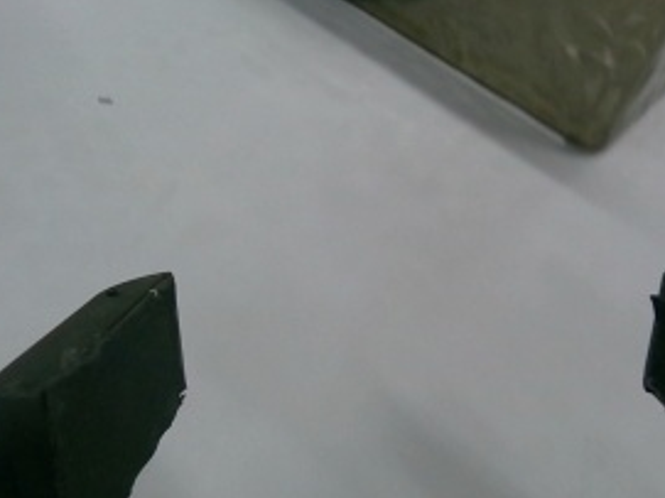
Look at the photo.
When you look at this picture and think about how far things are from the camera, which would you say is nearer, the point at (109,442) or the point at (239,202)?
the point at (109,442)
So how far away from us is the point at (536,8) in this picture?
around 0.187 metres
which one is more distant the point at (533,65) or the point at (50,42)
the point at (50,42)
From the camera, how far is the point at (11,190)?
around 0.210 metres
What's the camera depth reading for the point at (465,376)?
around 0.164 metres
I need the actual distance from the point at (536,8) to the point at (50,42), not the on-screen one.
around 0.214 metres
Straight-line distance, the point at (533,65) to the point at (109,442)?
around 0.195 metres
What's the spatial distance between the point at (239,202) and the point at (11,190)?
around 0.087 metres
